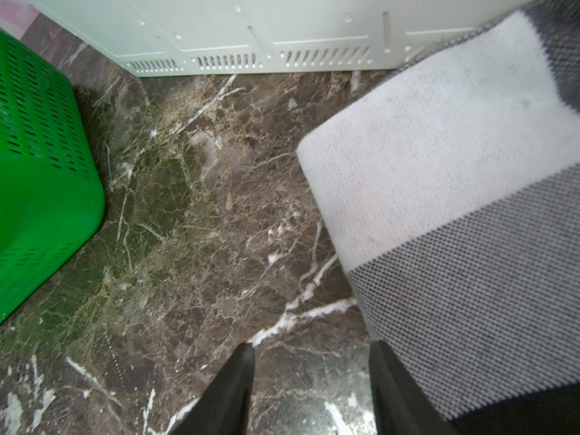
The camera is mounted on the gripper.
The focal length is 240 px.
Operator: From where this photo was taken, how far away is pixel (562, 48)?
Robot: 0.092 meters
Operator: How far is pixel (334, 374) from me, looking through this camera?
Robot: 0.148 meters
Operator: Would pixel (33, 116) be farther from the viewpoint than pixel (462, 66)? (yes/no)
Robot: yes
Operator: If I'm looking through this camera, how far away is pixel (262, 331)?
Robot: 0.171 meters
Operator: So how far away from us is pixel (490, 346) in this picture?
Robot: 0.099 meters
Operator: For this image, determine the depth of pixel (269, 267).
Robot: 0.174 meters
